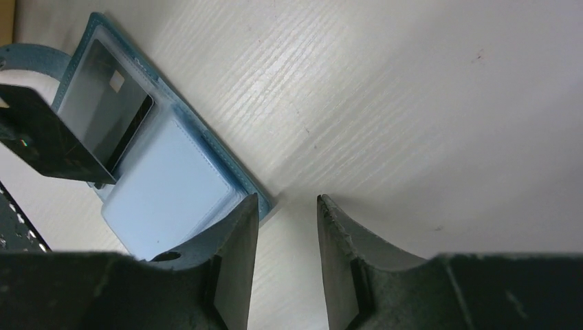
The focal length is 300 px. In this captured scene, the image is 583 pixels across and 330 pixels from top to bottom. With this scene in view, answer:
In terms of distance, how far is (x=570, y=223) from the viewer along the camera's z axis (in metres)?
0.120

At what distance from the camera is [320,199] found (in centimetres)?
13.5

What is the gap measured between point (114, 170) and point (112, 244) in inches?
2.54

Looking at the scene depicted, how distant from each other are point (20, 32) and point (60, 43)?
0.039 meters

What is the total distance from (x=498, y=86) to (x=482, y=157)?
0.096 ft

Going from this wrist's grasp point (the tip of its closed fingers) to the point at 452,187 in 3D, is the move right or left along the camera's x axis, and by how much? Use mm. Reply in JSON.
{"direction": "right", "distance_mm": 74}

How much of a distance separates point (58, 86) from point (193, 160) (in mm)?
123

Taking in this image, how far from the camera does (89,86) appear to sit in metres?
0.189

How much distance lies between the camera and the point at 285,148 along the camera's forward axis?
0.157 meters

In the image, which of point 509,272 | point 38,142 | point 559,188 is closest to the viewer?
point 509,272

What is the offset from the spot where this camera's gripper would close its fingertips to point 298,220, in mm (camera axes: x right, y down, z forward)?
(6, 13, 13)

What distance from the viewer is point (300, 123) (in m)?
0.152

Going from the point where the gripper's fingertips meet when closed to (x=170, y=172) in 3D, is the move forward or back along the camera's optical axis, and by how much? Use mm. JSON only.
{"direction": "forward", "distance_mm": 26}

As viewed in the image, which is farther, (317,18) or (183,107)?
(183,107)

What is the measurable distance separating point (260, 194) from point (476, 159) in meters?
0.105

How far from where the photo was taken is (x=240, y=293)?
0.314 feet

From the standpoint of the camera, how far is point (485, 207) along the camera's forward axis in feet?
0.424

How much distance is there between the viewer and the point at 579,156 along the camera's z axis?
0.115 m

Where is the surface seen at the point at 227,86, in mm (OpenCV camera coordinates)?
(-34, -43, 162)

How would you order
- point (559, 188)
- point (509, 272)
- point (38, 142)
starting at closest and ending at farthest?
point (509, 272), point (559, 188), point (38, 142)

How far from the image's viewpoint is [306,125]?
0.150m

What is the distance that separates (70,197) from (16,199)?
2.75 inches

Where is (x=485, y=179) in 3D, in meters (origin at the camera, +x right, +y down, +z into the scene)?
(0.084, 0.006, 0.127)

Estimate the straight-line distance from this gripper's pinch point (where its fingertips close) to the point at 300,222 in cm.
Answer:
2.0

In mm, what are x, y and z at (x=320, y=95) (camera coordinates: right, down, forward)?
(15, -35, 145)

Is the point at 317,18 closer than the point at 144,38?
Yes

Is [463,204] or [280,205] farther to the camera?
[280,205]
